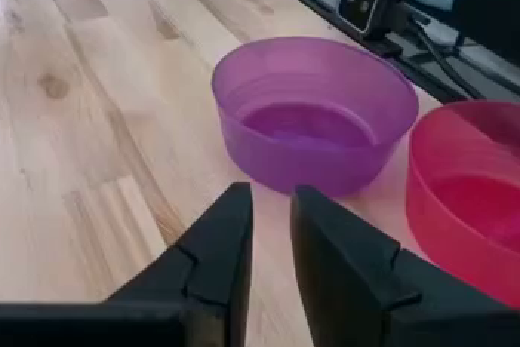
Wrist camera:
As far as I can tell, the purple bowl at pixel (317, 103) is 0.340 m from the camera.
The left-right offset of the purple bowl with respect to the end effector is 0.051 m to the right.
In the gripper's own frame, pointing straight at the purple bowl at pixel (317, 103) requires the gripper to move down.
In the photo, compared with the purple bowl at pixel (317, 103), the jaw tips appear lower.
